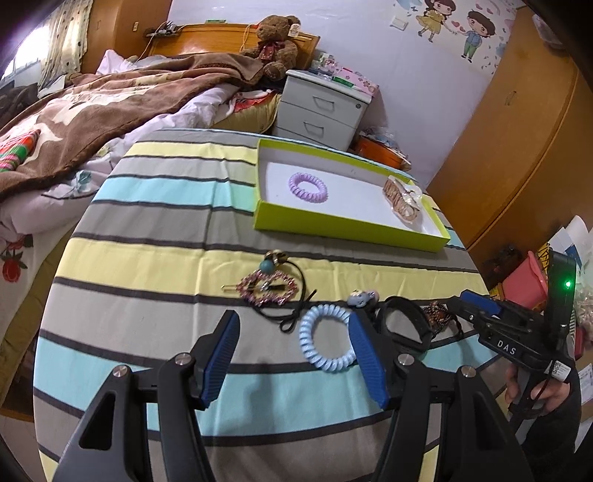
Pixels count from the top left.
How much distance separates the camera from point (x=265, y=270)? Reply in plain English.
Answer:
The camera is 18.6cm from point (x=265, y=270).
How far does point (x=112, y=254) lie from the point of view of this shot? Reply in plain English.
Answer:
Maybe 15.5cm.
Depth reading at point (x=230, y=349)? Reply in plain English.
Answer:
About 10.0cm from the camera.
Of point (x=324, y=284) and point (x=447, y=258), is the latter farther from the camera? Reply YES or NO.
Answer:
YES.
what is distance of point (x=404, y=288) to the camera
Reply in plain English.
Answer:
Maybe 23.1cm.
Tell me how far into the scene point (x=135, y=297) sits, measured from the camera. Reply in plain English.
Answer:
Maybe 14.3cm.
